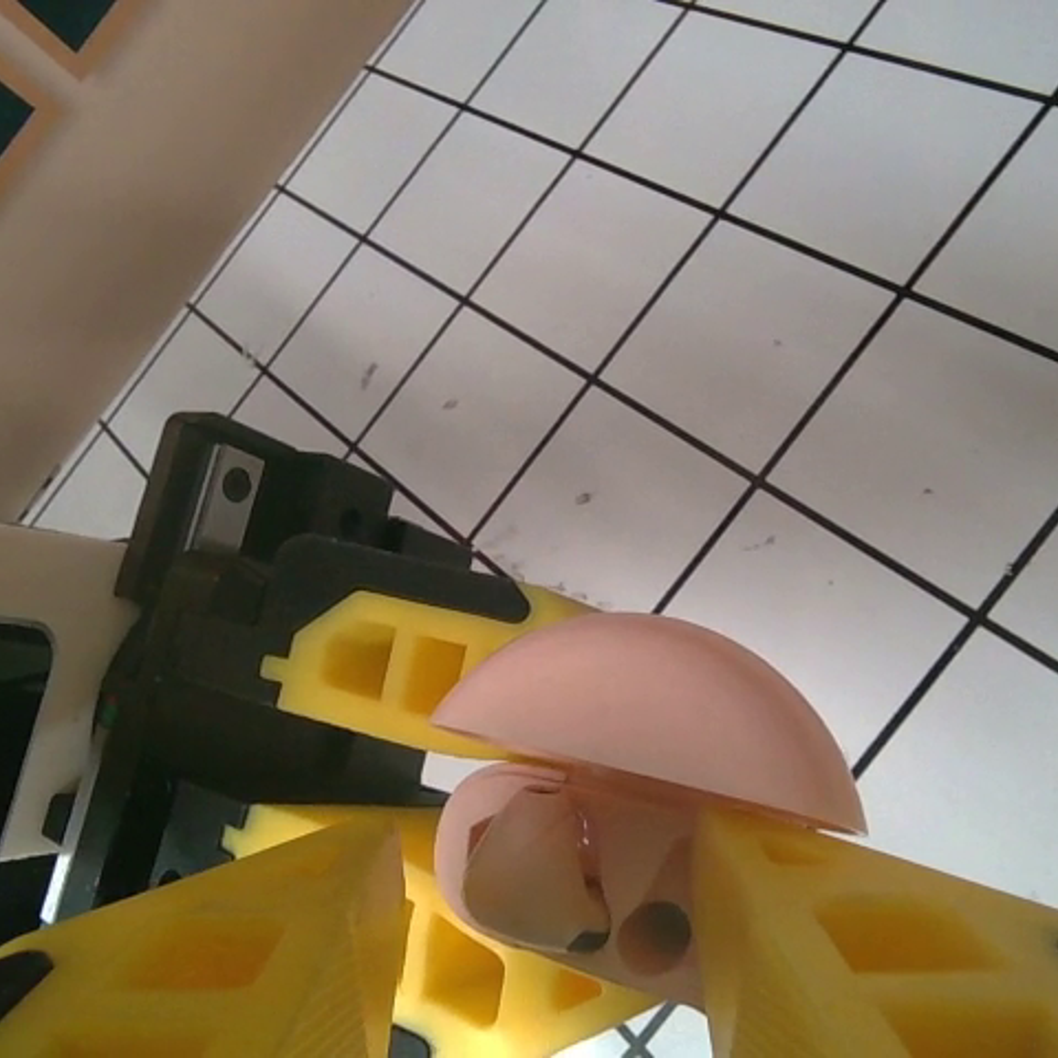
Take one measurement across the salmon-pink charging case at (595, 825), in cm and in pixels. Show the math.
Physical size ≈ 4.3 cm
Edge pixels: (489, 936), (757, 658)
Size in pixels = √((757 - 489)² + (936 - 658)²) = 386 px
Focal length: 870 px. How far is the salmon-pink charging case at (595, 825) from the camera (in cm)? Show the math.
Depth = focal length · physical size / size in pixels = 870 · 4.3 / 386 = 9.7 cm
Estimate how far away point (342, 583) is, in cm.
12.5
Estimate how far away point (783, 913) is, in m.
0.067
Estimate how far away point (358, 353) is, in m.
0.499
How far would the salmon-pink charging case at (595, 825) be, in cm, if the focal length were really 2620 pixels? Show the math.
Depth = focal length · physical size / size in pixels = 2620 · 4.3 / 386 = 29.2 cm
